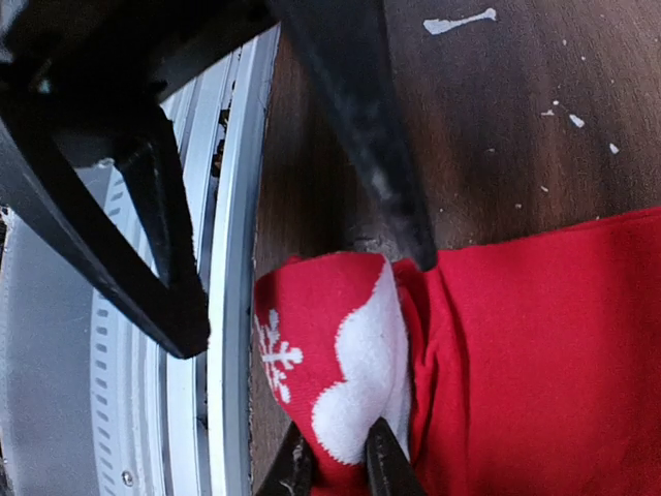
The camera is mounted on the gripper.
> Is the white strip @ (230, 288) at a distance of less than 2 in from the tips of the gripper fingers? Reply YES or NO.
NO
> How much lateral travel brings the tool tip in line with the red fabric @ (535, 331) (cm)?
From here, 5.4 cm to the right.
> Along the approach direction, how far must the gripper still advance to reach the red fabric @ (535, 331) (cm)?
I'd say 0.5 cm.
